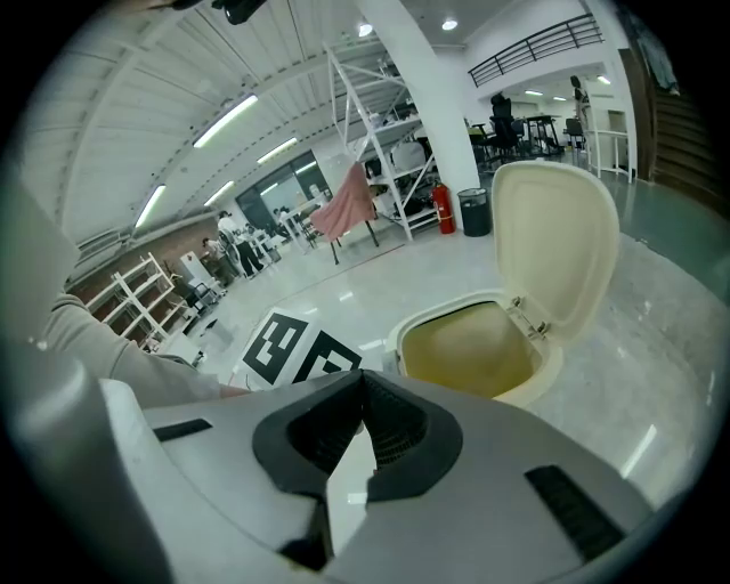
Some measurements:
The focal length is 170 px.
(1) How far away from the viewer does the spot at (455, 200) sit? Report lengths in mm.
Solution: 1220 mm.
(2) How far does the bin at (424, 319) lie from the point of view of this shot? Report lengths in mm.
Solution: 339 mm.
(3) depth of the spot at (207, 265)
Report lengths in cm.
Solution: 372.4 cm.
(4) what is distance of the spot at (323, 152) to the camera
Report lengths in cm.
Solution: 406.4 cm.
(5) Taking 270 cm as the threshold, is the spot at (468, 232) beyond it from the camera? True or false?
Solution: False.
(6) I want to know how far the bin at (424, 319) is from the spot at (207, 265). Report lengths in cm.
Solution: 566.7 cm.
